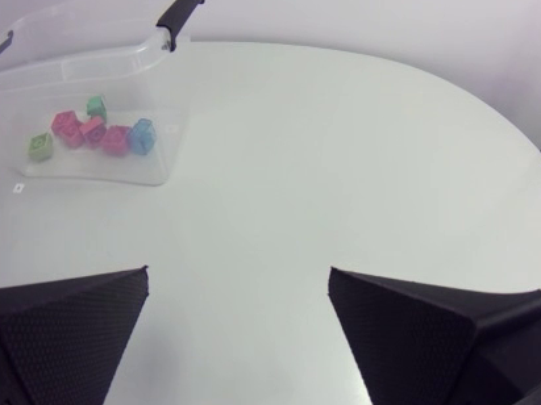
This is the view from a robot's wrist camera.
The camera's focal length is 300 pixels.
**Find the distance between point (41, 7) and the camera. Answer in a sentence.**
It's about 39.5 cm away.

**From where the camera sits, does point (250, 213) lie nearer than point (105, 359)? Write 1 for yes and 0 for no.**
0

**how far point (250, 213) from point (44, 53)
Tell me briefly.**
Straight line: 35.4 cm.

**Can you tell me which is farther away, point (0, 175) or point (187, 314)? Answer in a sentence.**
Point (0, 175) is the farther one.

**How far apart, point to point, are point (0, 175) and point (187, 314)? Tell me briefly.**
Around 36.0 cm.

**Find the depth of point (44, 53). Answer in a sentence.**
I'd say 28.0 cm.

